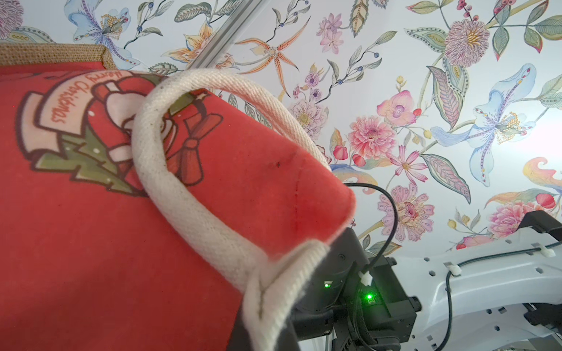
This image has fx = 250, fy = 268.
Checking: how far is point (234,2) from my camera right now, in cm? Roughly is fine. 65
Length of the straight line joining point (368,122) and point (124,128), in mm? 661
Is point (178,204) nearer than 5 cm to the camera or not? No
